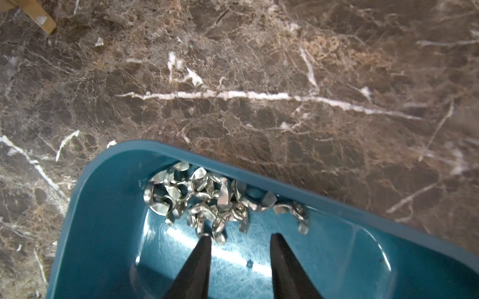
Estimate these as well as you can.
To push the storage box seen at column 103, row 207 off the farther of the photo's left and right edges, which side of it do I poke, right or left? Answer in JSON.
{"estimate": "left"}
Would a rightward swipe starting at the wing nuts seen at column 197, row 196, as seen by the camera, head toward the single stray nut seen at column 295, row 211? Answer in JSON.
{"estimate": "yes"}
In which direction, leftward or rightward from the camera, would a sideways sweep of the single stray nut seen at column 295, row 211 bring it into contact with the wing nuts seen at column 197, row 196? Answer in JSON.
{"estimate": "leftward"}
